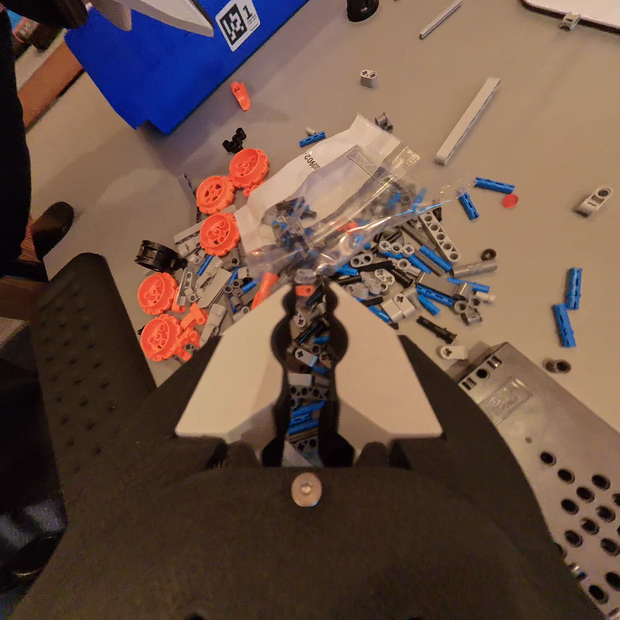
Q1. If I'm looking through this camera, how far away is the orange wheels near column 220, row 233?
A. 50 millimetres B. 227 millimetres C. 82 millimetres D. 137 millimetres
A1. B.

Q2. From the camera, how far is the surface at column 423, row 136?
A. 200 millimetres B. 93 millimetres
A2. A.

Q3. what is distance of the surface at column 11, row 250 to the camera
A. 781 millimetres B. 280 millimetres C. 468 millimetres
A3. B.

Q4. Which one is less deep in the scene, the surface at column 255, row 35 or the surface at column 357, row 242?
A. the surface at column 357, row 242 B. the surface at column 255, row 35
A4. A.

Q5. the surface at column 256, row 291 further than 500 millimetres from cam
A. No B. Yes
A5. A.

